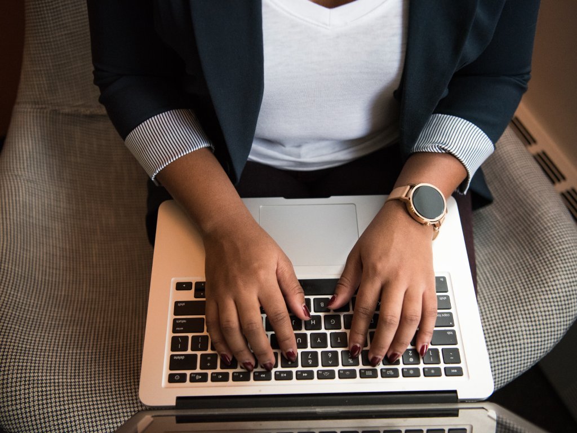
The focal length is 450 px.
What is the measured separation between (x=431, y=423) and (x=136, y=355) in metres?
0.47

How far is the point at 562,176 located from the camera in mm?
1140

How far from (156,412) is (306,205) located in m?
0.36

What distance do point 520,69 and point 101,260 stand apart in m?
0.79

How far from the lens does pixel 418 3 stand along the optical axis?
56cm

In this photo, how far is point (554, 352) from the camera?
3.73 ft

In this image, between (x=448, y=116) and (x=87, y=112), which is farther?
(x=87, y=112)

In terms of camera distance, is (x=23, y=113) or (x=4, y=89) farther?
(x=4, y=89)

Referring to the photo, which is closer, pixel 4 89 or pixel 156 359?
pixel 156 359

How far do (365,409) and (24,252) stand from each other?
25.7 inches

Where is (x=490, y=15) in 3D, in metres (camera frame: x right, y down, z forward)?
(0.26, -0.26, 0.59)

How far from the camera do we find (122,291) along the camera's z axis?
0.82 m

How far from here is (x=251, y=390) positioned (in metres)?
0.57

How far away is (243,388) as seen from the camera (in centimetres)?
57

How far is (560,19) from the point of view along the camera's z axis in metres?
1.06

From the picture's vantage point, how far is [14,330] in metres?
0.71

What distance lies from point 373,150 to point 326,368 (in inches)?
15.2

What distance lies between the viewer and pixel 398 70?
62 centimetres

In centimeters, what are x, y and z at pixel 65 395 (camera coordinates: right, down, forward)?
(-33, 26, 66)

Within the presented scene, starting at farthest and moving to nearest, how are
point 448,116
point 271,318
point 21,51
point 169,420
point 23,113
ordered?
point 21,51 → point 23,113 → point 448,116 → point 271,318 → point 169,420

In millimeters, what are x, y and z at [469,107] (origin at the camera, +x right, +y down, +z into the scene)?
(275, -166, 691)

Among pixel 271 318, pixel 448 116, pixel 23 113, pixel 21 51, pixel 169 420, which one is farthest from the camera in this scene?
pixel 21 51

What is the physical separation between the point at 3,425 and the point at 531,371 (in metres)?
1.22
